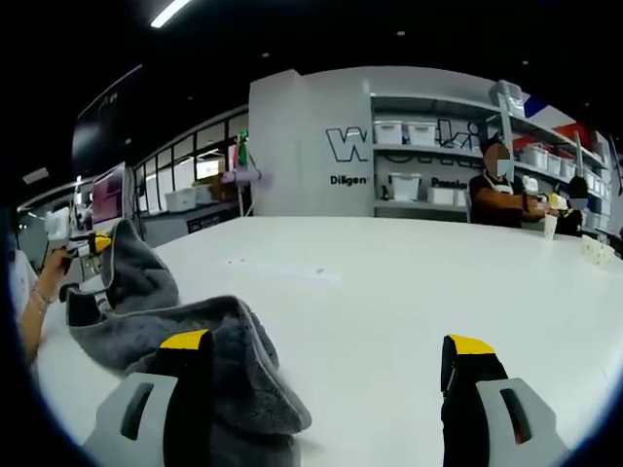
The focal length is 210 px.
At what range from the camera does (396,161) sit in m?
2.263

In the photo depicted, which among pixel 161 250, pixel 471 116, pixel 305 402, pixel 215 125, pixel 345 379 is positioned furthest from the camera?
pixel 215 125

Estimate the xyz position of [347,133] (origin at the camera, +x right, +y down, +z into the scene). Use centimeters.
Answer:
(29.9, -139.3, 233.4)

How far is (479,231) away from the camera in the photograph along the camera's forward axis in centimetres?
66.7

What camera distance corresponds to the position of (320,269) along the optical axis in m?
0.426

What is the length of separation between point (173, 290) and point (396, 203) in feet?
6.372

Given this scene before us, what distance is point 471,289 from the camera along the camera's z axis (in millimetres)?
294

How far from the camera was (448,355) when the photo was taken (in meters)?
0.088

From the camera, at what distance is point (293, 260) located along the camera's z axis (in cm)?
47.4

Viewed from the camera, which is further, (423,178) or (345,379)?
(423,178)

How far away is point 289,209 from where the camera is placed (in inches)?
107.34

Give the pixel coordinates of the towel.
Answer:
(232,355)

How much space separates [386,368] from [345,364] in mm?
44

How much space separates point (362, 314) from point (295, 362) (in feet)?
0.387

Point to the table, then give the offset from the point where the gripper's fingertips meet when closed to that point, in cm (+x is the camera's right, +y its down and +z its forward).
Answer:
(389,282), offset (10.8, 1.5, 22.5)

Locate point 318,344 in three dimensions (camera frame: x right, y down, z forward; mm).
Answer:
(-5, 117, 219)

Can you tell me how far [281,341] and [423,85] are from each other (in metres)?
3.013

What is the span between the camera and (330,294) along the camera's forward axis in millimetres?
329

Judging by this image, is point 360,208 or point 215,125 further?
point 215,125
